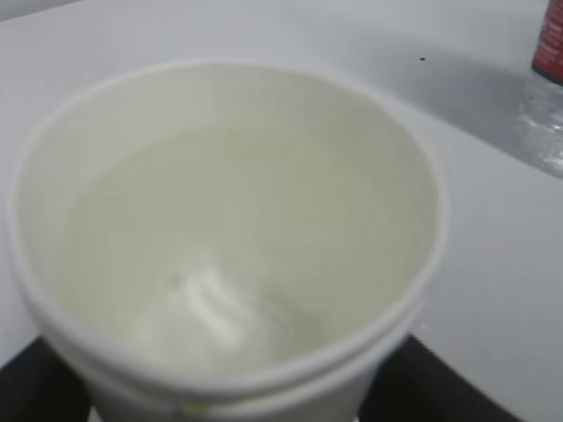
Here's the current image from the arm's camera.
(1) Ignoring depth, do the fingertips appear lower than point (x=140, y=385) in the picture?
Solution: No.
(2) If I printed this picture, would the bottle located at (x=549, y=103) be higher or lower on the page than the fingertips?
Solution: Higher.
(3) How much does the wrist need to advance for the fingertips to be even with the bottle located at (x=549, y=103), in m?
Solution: About 0.096 m.
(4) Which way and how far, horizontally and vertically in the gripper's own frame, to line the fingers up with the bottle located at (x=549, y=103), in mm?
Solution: 115 mm to the right, then 33 mm up.
